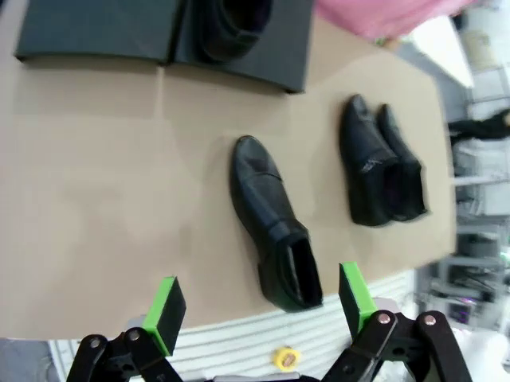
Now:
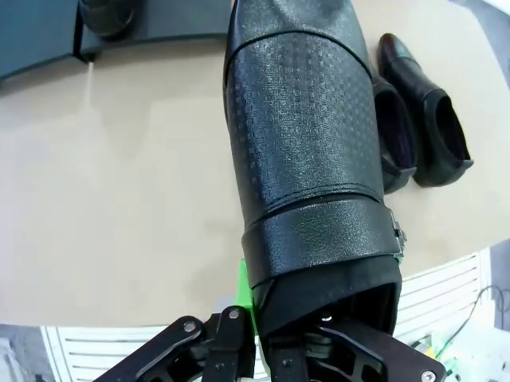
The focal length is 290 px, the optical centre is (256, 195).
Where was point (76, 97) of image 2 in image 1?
[144, 100]
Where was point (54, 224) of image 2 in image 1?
[117, 232]
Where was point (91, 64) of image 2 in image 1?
[161, 69]
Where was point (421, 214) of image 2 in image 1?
[382, 238]
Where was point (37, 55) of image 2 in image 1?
[121, 44]
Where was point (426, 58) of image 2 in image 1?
[401, 123]
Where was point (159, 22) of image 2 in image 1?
[254, 62]
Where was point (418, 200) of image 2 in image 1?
[382, 229]
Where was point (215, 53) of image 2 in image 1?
[273, 94]
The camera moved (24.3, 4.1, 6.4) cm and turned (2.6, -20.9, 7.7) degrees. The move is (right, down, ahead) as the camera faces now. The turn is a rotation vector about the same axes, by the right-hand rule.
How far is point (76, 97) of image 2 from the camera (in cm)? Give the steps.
Match in image 1: (144, 100)
Lens distortion: too large to triangulate
Depth by eye ~ 36.1 cm
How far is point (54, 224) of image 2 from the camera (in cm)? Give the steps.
Match in image 1: (117, 232)
Lens distortion: too large to triangulate
Depth by eye ~ 33.6 cm
